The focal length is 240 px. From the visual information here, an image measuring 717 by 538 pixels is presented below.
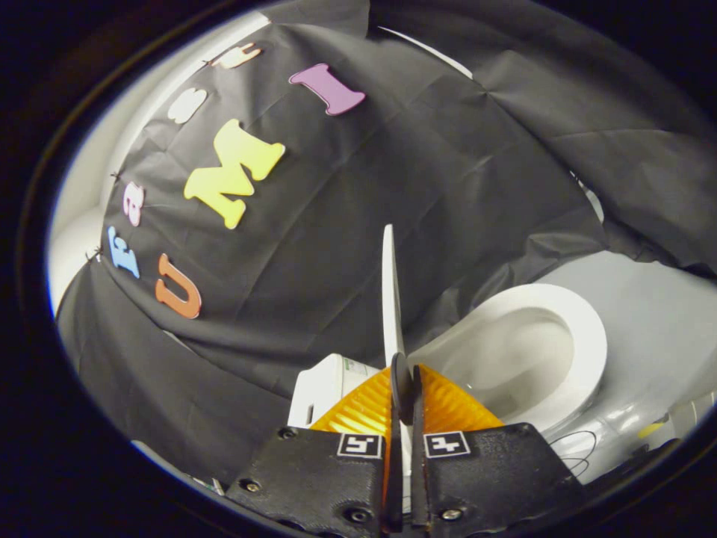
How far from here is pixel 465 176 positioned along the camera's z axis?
83.5 centimetres

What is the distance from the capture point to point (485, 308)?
472 mm

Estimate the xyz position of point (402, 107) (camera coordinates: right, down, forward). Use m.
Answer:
(0.116, -0.671, 0.672)

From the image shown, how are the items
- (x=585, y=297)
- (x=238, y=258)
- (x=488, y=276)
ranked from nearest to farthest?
1. (x=585, y=297)
2. (x=238, y=258)
3. (x=488, y=276)

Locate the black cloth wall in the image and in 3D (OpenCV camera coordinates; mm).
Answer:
(387,179), at (94, -383, 842)

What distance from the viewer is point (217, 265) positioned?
0.919 metres

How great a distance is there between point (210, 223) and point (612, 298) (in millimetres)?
1565

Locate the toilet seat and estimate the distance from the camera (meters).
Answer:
[585,350], 0.214 meters

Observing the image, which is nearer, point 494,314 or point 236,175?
point 494,314

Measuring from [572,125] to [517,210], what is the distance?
552mm

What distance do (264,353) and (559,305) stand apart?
1.316 meters

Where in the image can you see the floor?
(663, 328)

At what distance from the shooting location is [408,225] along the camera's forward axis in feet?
3.103

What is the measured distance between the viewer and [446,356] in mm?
511

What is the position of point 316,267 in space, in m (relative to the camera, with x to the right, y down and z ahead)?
(-0.174, -0.009, 0.975)

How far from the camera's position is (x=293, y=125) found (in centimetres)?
68.6

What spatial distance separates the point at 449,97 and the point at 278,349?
1.500 metres

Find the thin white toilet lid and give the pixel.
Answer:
[390,291]

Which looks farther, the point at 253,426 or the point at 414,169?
the point at 253,426

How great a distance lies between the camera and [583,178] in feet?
1.623

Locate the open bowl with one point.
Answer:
(514, 359)

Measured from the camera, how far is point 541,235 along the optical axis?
0.844 m
